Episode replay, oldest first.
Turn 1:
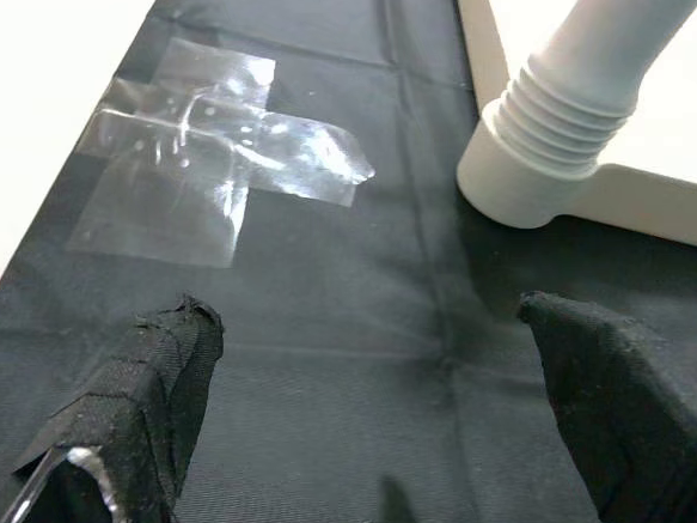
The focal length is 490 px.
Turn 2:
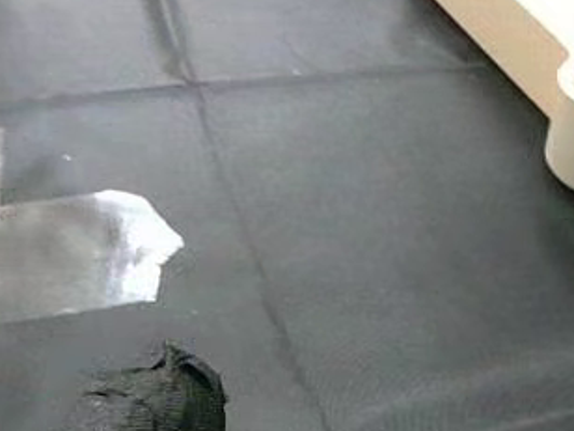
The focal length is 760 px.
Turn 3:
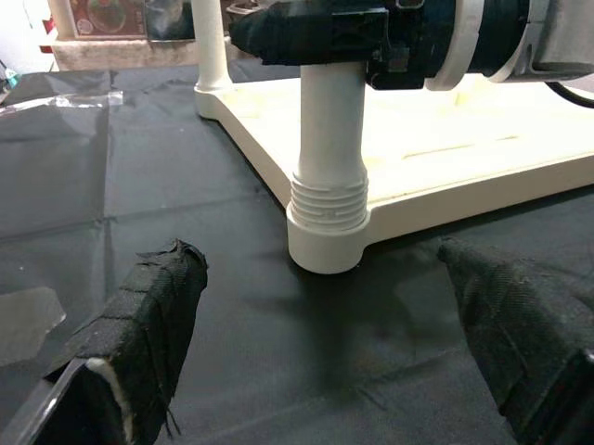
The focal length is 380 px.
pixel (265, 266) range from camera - 0.27m.
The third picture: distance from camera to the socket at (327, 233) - 0.24m.
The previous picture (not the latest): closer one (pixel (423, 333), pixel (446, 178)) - Pixel (423, 333).
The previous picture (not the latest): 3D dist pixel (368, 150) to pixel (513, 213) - 0.06m.
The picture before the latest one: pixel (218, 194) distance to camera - 0.27m.
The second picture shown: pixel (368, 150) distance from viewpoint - 0.29m.
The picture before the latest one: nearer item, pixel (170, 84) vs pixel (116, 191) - Pixel (116, 191).
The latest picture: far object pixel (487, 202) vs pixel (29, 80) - Pixel (29, 80).
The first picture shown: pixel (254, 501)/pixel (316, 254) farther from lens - Pixel (316, 254).
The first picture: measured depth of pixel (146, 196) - 0.19m.
